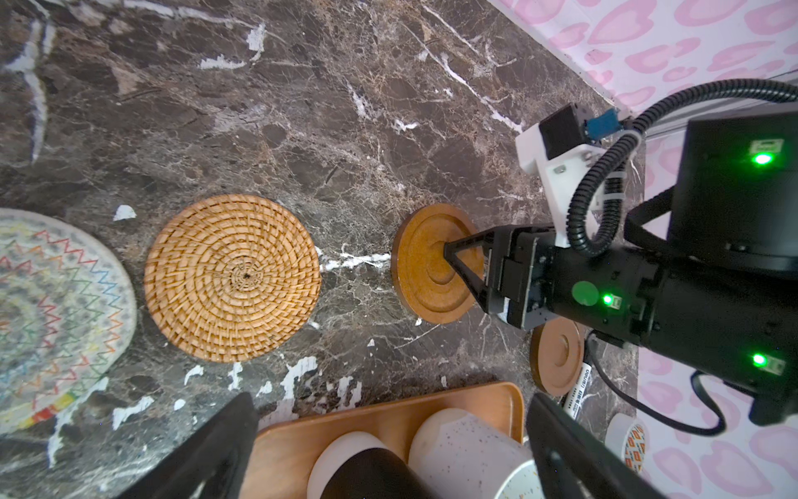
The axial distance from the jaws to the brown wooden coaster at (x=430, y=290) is 15.9 centimetres.
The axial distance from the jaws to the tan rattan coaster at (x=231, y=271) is 10.0 centimetres.
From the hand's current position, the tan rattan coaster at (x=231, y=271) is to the left.
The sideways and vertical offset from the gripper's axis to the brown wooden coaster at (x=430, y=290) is 3.9 centimetres to the right and 6.5 centimetres down.
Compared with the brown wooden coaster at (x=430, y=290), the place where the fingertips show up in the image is lower.
